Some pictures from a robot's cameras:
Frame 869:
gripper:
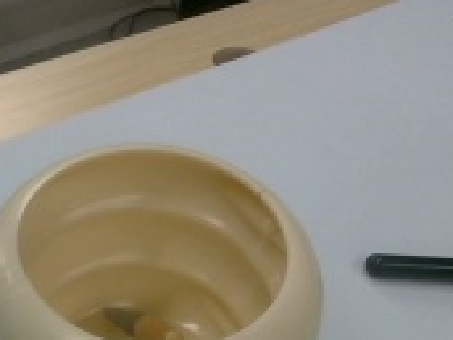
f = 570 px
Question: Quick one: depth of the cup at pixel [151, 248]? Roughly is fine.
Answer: 0.22 m.

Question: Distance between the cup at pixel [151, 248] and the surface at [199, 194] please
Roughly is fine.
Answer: 0.03 m.

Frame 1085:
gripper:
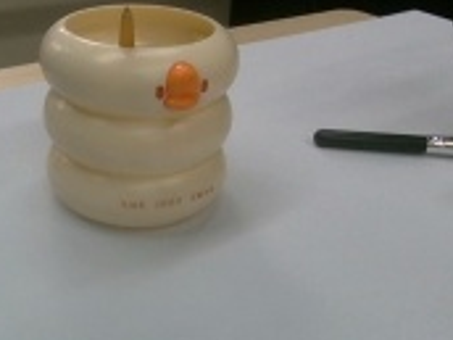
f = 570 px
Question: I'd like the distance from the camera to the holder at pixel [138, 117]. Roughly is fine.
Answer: 0.27 m.

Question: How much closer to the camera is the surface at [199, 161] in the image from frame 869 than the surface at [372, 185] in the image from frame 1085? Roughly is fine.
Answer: 0.17 m.

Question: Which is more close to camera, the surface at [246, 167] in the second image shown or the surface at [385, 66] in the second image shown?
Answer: The surface at [246, 167] in the second image shown.

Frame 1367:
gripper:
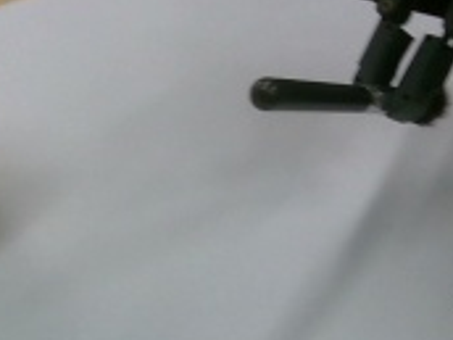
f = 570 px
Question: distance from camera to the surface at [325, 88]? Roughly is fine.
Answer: 0.23 m.

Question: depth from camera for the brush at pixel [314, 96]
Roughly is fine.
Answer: 0.23 m.

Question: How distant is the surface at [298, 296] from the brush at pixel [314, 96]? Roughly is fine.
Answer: 0.10 m.

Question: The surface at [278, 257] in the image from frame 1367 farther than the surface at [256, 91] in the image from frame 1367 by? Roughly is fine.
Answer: 0.09 m.

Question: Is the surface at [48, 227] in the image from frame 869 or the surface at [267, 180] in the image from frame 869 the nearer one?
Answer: The surface at [48, 227] in the image from frame 869.

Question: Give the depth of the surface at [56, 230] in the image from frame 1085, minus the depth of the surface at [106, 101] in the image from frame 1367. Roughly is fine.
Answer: -0.10 m.

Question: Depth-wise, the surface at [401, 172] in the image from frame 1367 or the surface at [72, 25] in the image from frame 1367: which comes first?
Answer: The surface at [401, 172] in the image from frame 1367.

